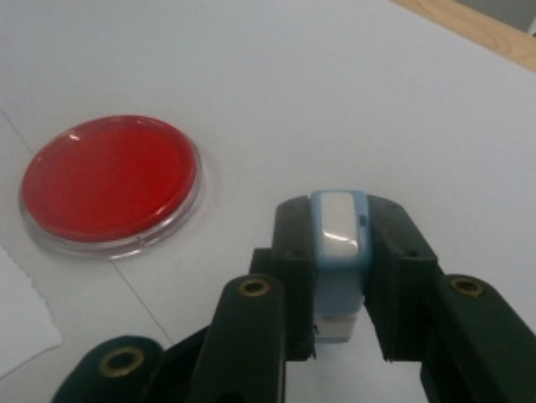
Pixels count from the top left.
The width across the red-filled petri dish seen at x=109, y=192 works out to 8 cm.
